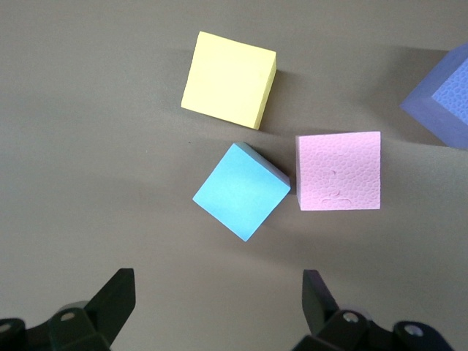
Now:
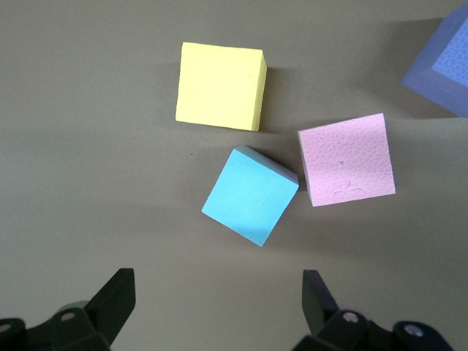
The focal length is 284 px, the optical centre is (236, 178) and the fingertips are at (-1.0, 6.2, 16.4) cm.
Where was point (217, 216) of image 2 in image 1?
[207, 206]
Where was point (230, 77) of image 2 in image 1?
[239, 73]
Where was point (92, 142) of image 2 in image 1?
[91, 114]
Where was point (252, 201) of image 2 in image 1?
[242, 196]
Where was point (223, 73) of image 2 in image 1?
[232, 68]
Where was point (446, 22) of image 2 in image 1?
[450, 55]
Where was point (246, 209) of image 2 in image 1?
[237, 203]
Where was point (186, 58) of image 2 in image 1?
[200, 47]
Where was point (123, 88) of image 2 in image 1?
[130, 66]
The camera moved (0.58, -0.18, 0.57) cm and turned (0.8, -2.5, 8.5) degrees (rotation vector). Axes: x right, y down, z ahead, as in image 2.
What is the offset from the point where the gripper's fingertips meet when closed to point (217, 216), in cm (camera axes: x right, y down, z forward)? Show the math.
Same point in image 1: (207, 206)
Lens distortion: small
Corrected for the turn = (207, 206) rotated by (-0.8, 2.5, -8.5) degrees = (224, 213)
Shift in x = 224 - 217 = 7 px, too small to triangulate
Estimated depth ≈ 23.3 cm
Right of the camera = (x - centre x) × depth / focal length = (217 - 236) × 23.3 / 284 = -1.6 cm
Down from the camera = (y - centre y) × depth / focal length = (216 - 178) × 23.3 / 284 = 3.1 cm
From the fingertips = (right, down, depth) - fingertips = (-1.6, 3.1, 23.3) - (-1.0, 6.2, 16.4) = (-0.6, -3.1, 6.9) cm
Between the fingers? no
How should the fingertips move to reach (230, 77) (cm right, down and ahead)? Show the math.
Same point in image 1: (239, 73)
Lens distortion: small
Corrected for the turn = (239, 73) rotated by (-0.8, 2.5, -8.5) degrees = (236, 77)
Shift in x = 236 - 230 = 6 px, too small to triangulate
Estimated depth ≈ 21.6 cm
Right of the camera = (x - centre x) × depth / focal length = (230 - 236) × 21.6 / 284 = -0.5 cm
Down from the camera = (y - centre y) × depth / focal length = (77 - 178) × 21.6 / 284 = -7.7 cm
From the fingertips = (right, down, depth) - fingertips = (-0.5, -7.7, 21.6) - (-1.0, 6.2, 16.4) = (0.5, -13.9, 5.2) cm
Between the fingers? no
